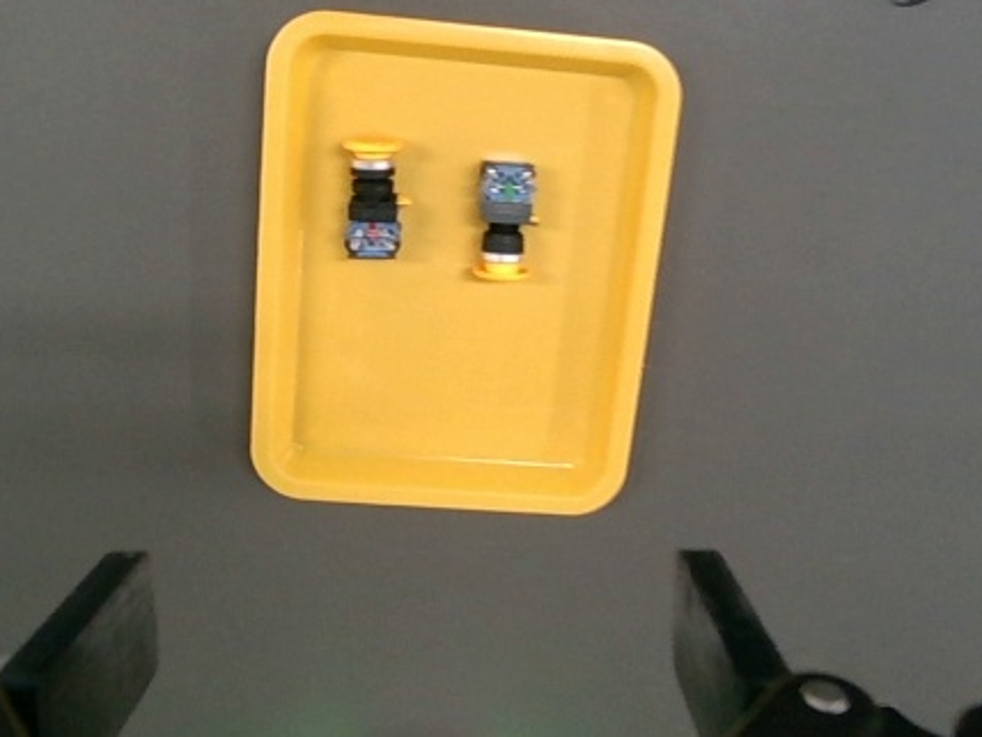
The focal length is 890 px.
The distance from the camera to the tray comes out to 64.4 centimetres.
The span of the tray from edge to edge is 27.0 centimetres.
